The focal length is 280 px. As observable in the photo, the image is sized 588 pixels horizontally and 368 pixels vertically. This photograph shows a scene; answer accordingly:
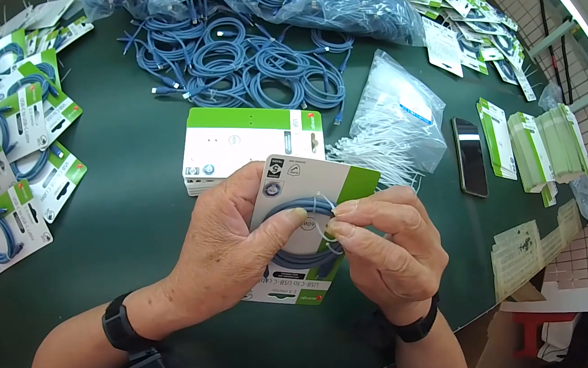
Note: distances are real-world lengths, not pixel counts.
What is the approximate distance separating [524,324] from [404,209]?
1.91m

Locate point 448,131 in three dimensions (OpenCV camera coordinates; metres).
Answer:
(0.307, -0.111, 0.484)

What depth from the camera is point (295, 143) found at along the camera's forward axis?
0.36m

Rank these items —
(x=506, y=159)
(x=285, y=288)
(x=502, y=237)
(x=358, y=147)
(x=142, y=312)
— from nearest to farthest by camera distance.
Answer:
(x=142, y=312) → (x=285, y=288) → (x=358, y=147) → (x=502, y=237) → (x=506, y=159)

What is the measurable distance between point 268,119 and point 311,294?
0.745 ft

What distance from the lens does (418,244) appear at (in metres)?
0.18

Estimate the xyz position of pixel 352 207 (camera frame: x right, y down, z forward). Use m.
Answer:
(0.041, 0.016, 0.192)

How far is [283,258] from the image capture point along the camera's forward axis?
0.25 meters

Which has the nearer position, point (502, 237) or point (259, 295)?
point (259, 295)

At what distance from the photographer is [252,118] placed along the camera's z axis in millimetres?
358

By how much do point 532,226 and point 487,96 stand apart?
0.34 metres

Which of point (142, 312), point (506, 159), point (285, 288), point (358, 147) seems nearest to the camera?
point (142, 312)

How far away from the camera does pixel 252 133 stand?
35.1cm

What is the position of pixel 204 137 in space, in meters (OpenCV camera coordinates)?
(-0.113, -0.061, 0.336)

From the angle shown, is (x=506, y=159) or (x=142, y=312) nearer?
(x=142, y=312)

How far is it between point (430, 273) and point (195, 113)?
322 millimetres

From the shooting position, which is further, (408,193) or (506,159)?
(506,159)

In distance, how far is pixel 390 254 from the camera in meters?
0.17

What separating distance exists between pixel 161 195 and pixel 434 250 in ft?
0.99

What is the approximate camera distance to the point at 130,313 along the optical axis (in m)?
0.18

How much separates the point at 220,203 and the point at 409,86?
41.5cm

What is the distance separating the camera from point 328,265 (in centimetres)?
27.3

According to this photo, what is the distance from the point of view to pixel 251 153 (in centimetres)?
34.0
